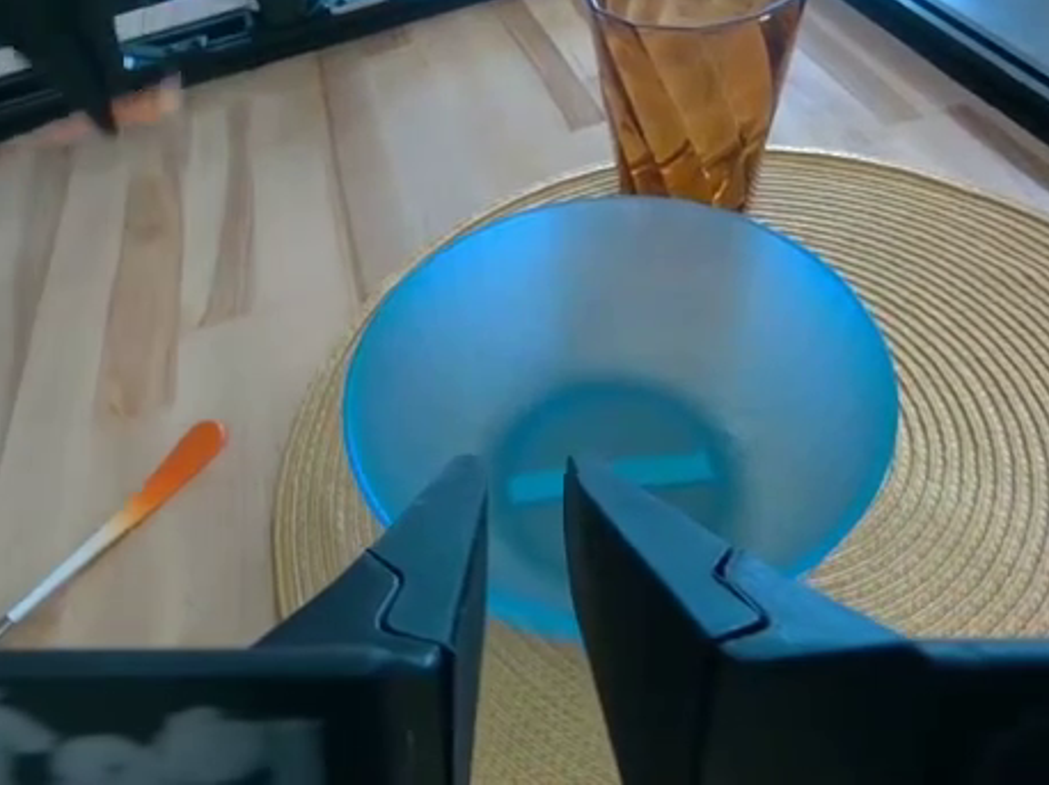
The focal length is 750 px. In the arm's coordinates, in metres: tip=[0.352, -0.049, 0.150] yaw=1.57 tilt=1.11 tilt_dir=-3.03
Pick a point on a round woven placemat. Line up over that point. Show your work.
Round woven placemat: at (1024, 536)
Spot straight below the gripper: (621, 778)
Gap right in the picture ≈ 0.143 m
Gap up in the picture ≈ 0.067 m
Picture right, in the arm's axes = (cos(yaw), sin(yaw)) = (cos(1.57), sin(1.57)) = (0.001, 1.000)
Picture up, in the arm's axes = (-sin(yaw), cos(yaw)) = (-1.000, 0.001)
Move = gap right × picture right + gap up × picture up = 0.143 × (0.001, 1.000) + 0.067 × (-1.000, 0.001) = (-0.067, 0.143) m
Goal = tip + move = (0.352, -0.049) + (-0.067, 0.143) = (0.285, 0.094) m
Distance to move = √((-0.067)² + 0.143²) = 0.158 m
Lined up before the move (within 0.02 m)? 0.158 ≥ 0.02, so no
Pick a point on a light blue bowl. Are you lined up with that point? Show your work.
Light blue bowl: at (626, 330)
Spot straight below the gripper: (621, 778)
Gap right in the picture ≈ 0.025 m
Gap up in the picture ≈ 0.164 m
Picture right, in the arm's axes = (cos(yaw), sin(yaw)) = (cos(1.57), sin(1.57)) = (0.001, 1.000)
Picture up, in the arm's axes = (-sin(yaw), cos(yaw)) = (-1.000, 0.001)
Move = gap right × picture right + gap up × picture up = 0.025 × (0.001, 1.000) + 0.164 × (-1.000, 0.001) = (-0.164, 0.025) m
Goal = tip + move = (0.352, -0.049) + (-0.164, 0.025) = (0.188, -0.024) m
Distance to move = √((-0.164)² + 0.025²) = 0.166 m
Lined up (within 0.02 m)? 0.166 ≥ 0.02, so no
